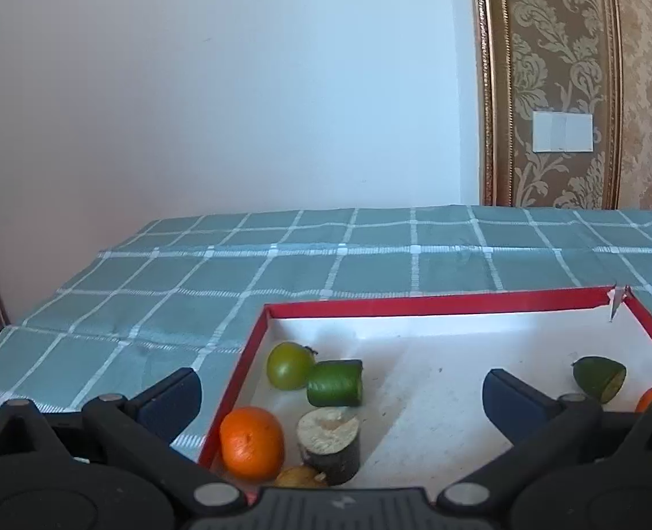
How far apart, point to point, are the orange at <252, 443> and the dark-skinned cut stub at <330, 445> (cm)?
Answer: 4.1cm
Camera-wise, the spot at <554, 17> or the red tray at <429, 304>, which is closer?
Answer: the red tray at <429, 304>
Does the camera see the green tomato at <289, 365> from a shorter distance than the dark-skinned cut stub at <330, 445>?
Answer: no
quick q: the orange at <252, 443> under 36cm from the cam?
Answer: yes
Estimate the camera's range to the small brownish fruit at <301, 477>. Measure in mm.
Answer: 199mm
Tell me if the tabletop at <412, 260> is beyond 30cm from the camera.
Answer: yes
